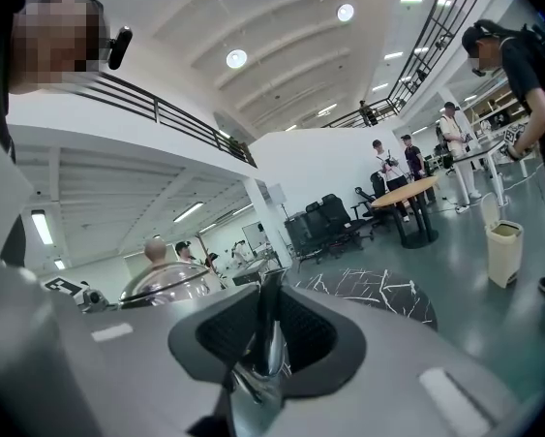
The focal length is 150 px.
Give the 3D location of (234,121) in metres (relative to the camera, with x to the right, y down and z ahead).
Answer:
(-1.427, -3.641, 4.823)

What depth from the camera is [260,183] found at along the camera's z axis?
427.4 cm

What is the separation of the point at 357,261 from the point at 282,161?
3.255 m

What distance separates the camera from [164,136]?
1478 mm

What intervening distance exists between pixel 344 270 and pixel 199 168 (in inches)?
94.51

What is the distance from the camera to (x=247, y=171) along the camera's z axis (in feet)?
11.587

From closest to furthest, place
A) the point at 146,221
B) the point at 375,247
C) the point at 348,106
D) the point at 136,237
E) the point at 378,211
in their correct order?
the point at 375,247 < the point at 378,211 < the point at 146,221 < the point at 136,237 < the point at 348,106

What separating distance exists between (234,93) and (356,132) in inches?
187.21

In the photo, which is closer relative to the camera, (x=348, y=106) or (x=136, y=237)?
(x=136, y=237)

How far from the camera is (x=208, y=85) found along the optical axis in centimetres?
376.9

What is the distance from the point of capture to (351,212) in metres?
3.499

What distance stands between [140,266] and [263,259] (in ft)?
18.041

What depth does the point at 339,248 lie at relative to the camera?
9.597ft

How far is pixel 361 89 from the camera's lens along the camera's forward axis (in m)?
5.064

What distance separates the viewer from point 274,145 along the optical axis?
13.562ft

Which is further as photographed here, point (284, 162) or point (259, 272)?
point (284, 162)

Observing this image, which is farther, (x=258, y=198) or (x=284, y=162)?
(x=284, y=162)

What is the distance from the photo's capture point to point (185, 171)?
2.290 metres

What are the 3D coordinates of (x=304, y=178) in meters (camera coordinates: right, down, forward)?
(0.877, -1.090, 3.890)

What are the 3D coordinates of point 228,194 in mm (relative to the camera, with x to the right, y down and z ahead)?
(-1427, -790, 4655)

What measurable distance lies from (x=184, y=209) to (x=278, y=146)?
134.07 inches

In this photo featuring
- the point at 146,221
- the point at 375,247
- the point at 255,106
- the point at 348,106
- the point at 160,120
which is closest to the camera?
the point at 160,120

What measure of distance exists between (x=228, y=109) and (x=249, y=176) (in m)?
3.458
